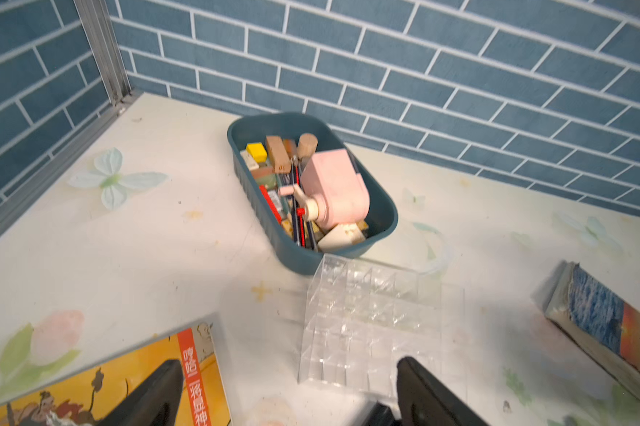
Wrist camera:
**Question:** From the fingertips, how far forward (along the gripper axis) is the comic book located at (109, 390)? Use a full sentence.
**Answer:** Depth-wise, along the approach, the comic book located at (109, 390) lies in front of the fingers by 6 cm.

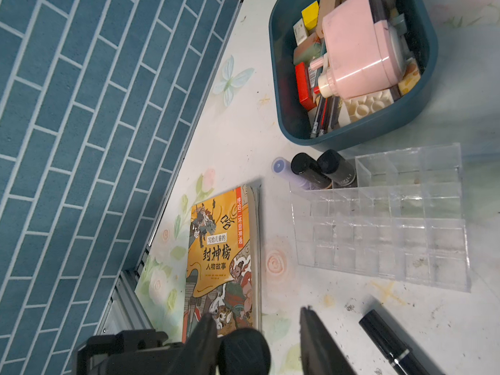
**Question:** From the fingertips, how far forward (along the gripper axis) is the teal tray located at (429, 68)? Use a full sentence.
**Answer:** Depth-wise, along the approach, the teal tray located at (429, 68) lies in front of the fingers by 16 cm.

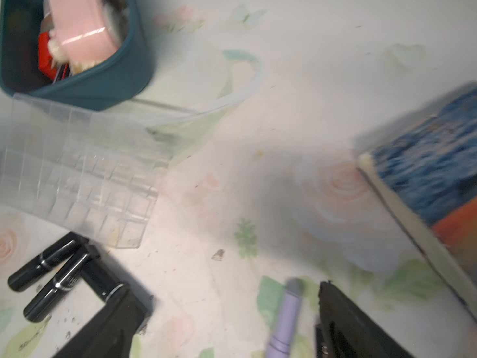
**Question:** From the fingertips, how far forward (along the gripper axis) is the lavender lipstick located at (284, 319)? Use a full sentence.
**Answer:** Depth-wise, along the approach, the lavender lipstick located at (284, 319) lies in front of the fingers by 5 cm.

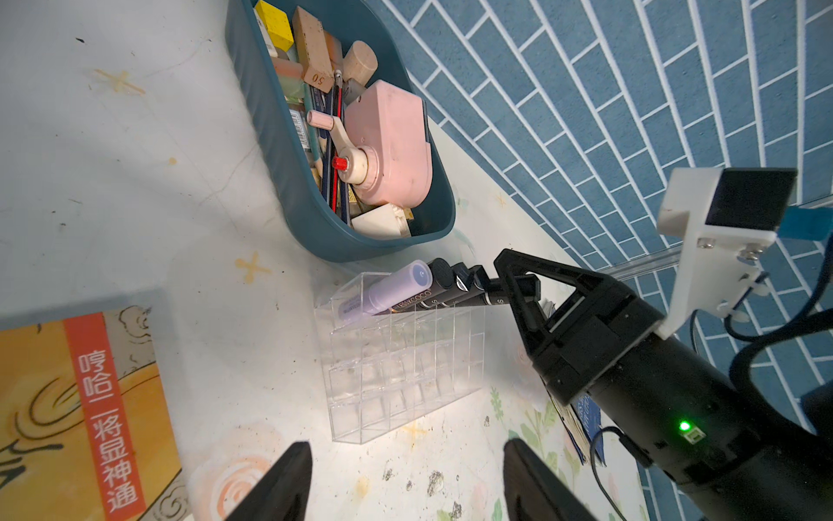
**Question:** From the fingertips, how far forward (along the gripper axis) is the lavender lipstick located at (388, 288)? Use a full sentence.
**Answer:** Depth-wise, along the approach, the lavender lipstick located at (388, 288) lies in front of the fingers by 9 cm.

